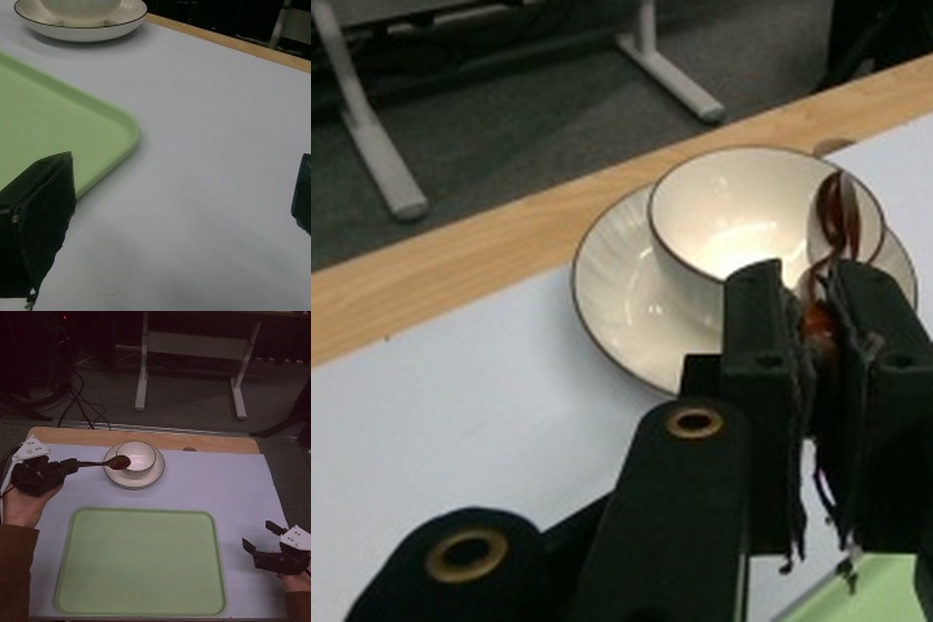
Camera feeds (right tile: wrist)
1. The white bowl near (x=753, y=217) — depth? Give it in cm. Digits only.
35.7
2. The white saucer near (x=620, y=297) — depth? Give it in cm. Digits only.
36.5
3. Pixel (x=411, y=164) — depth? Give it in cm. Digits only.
156.5
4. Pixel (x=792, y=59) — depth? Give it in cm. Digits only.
180.8
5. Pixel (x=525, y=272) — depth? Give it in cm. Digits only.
43.2
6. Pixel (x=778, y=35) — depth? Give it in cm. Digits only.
192.3
